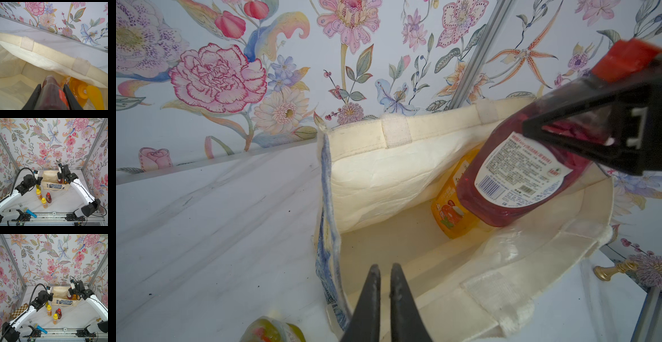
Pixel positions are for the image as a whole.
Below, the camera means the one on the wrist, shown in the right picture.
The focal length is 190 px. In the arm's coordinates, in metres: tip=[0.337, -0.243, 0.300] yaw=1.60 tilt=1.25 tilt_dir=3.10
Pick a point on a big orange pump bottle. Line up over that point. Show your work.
Big orange pump bottle: pixel (449, 207)
Spot straight below the gripper: (348, 337)
Gap right in the image ≈ 0.179 m
Gap up in the image ≈ 0.190 m
Image right, in the arm's axes = (cos(yaw), sin(yaw)) = (cos(1.60), sin(1.60)) = (-0.029, 1.000)
Image up, in the arm's axes = (-sin(yaw), cos(yaw)) = (-1.000, -0.029)
Move = gap right × image right + gap up × image up = 0.179 × (-0.029, 1.000) + 0.190 × (-1.000, -0.029) = (-0.195, 0.173) m
Goal = tip + move = (0.337, -0.243) + (-0.195, 0.173) = (0.142, -0.070) m
Distance to move = √((-0.195)² + 0.173²) = 0.261 m
Lined up already (within 0.02 m)? 0.261 ≥ 0.02, so no
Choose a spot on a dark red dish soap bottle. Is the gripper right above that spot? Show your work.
Dark red dish soap bottle: pixel (523, 177)
Spot straight below the gripper: (348, 337)
Gap right in the image ≈ 0.149 m
Gap up in the image ≈ 0.101 m
Image right, in the arm's axes = (cos(yaw), sin(yaw)) = (cos(1.60), sin(1.60)) = (-0.029, 1.000)
Image up, in the arm's axes = (-sin(yaw), cos(yaw)) = (-1.000, -0.029)
Move = gap right × image right + gap up × image up = 0.149 × (-0.029, 1.000) + 0.101 × (-1.000, -0.029) = (-0.105, 0.146) m
Goal = tip + move = (0.337, -0.243) + (-0.105, 0.146) = (0.232, -0.097) m
Distance to move = √((-0.105)² + 0.146²) = 0.180 m
Lined up (within 0.02 m)? 0.180 ≥ 0.02, so no
